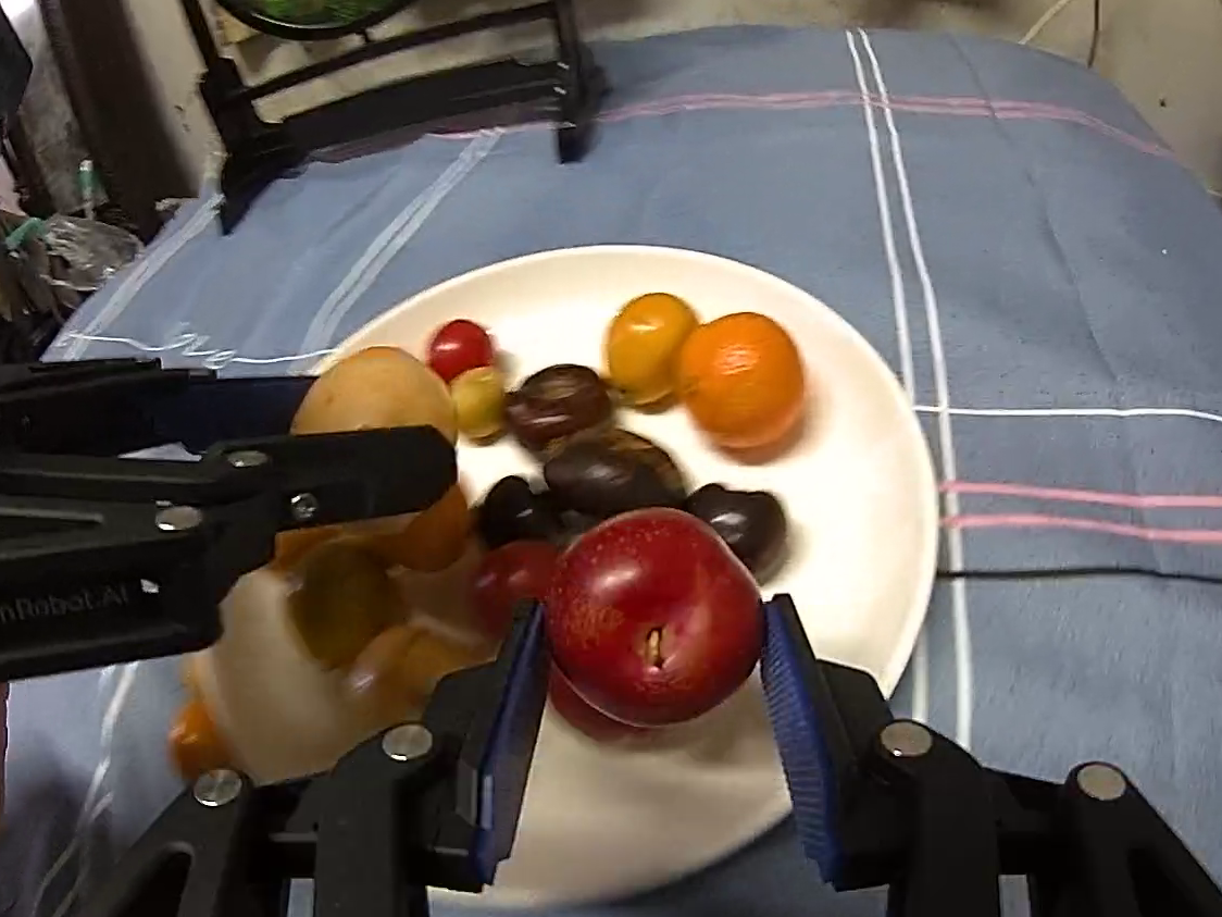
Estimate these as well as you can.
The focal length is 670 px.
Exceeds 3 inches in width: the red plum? Nope
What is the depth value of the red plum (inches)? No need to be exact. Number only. 4
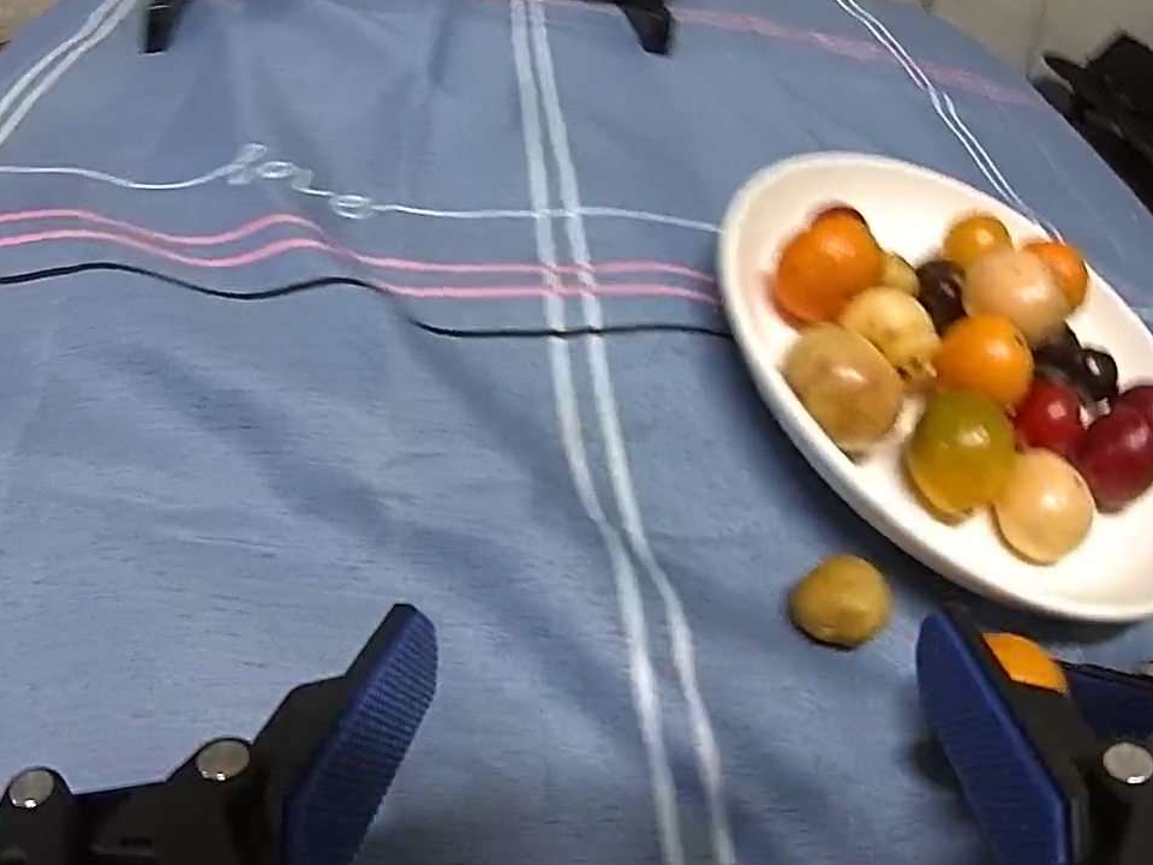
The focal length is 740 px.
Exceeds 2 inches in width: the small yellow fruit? Nope
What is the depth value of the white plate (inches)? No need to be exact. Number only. 10
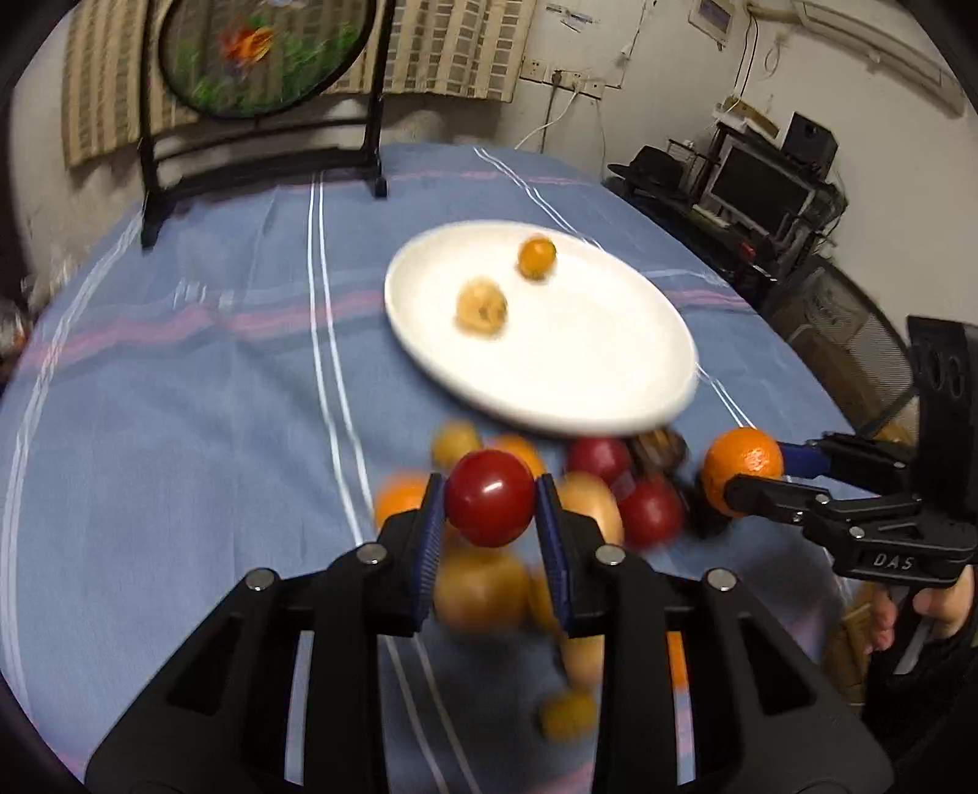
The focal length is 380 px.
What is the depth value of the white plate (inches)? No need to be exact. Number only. 11
